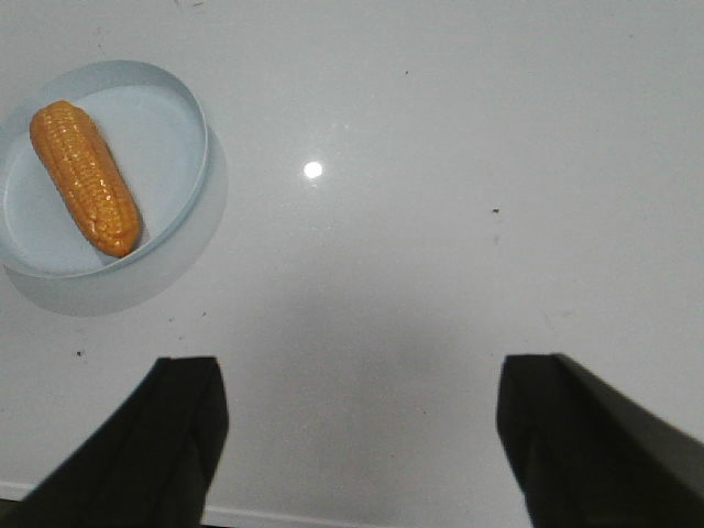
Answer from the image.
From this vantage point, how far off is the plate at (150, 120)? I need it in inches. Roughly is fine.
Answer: 17 inches
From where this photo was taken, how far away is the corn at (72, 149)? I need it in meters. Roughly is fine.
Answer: 0.38 meters
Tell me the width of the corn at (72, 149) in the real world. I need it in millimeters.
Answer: 40 millimeters
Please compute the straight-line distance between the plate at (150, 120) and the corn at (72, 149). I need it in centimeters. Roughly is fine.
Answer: 7 centimeters
